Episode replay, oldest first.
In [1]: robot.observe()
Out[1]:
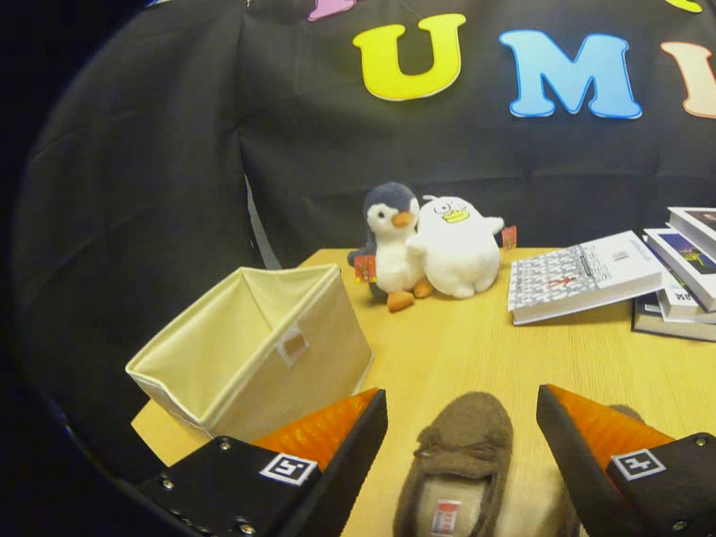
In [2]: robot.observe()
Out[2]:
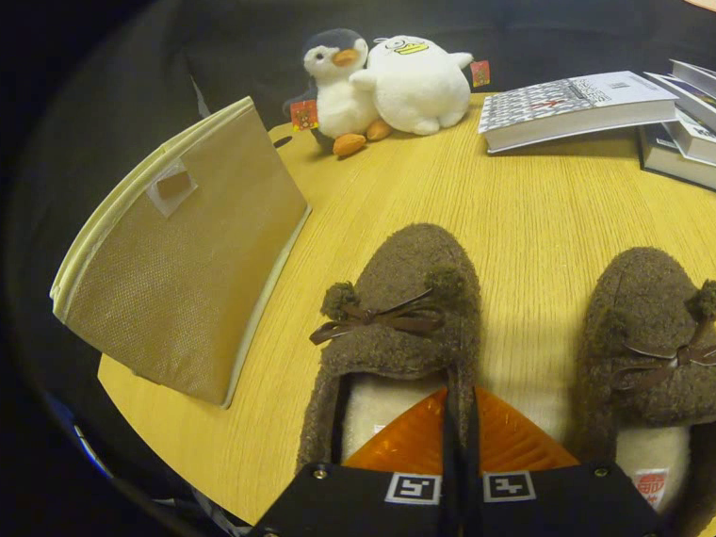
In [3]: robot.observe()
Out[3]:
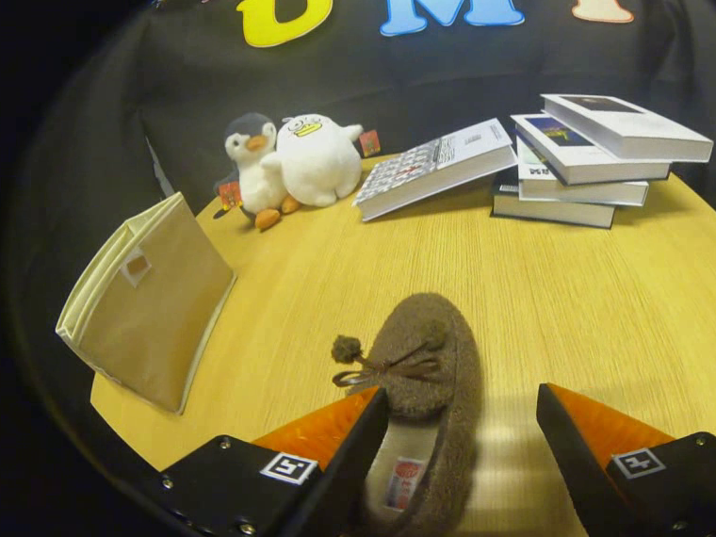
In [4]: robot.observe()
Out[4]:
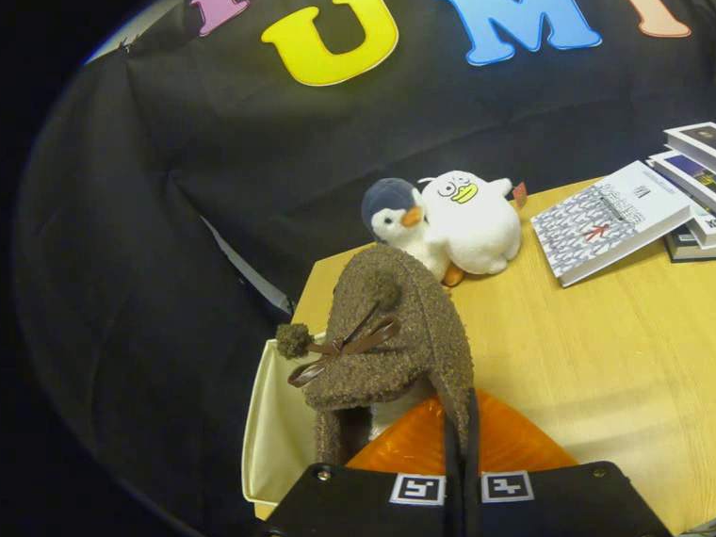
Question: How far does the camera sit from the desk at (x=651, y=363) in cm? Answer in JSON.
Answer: {"answer_cm": 22.2}

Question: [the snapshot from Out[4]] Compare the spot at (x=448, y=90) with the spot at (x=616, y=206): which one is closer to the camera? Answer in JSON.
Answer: {"answer": "spot at (x=616, y=206)"}

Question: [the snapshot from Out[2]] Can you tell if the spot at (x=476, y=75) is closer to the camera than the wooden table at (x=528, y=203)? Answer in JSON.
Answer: {"answer": false}

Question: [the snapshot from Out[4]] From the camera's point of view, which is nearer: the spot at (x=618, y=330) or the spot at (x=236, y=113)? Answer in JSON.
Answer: {"answer": "spot at (x=618, y=330)"}

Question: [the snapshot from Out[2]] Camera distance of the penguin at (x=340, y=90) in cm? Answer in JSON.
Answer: {"answer_cm": 37.9}

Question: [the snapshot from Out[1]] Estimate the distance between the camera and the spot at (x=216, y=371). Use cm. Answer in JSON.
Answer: {"answer_cm": 39.2}

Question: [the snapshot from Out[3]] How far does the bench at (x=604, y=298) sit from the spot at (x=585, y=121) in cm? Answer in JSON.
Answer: {"answer_cm": 28.2}

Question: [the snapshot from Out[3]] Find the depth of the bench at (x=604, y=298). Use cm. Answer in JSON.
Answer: {"answer_cm": 21.5}

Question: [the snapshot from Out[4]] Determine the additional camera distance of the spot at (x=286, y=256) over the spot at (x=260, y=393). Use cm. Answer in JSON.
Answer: {"answer_cm": 66.3}

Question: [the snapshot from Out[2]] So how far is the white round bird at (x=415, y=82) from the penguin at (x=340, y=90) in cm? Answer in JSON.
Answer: {"answer_cm": 10.9}

